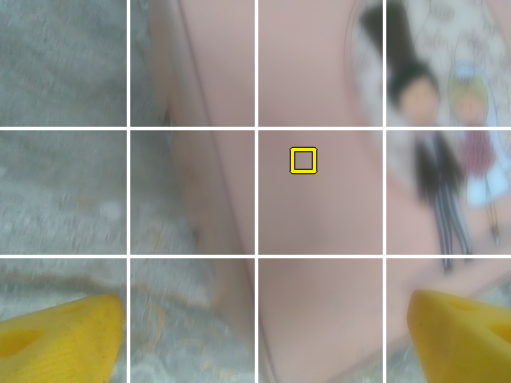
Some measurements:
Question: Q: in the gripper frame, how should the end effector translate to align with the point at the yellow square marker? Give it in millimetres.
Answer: 16 mm right, 32 mm up

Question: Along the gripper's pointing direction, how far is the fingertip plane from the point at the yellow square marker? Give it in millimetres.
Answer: Roughly 41 mm

